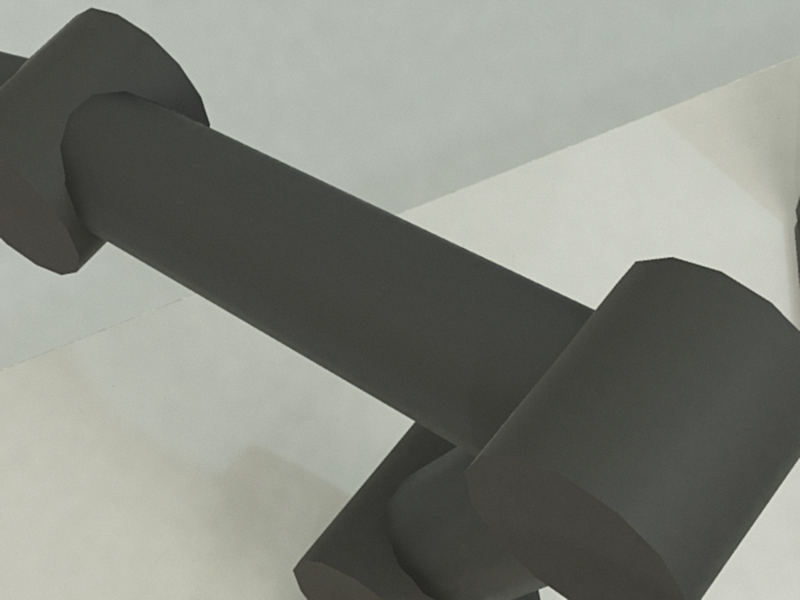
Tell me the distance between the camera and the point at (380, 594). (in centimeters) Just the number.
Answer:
74.7
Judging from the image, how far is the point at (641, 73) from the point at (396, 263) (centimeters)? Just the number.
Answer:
137.9
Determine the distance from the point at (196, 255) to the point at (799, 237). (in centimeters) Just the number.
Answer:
41.9
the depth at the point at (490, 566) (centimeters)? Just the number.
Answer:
68.2
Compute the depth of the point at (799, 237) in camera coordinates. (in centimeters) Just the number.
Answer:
101.0
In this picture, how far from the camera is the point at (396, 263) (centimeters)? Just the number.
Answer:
66.0
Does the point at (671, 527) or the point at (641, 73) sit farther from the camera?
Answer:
point at (641, 73)
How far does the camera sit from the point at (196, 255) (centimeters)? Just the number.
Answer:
72.9
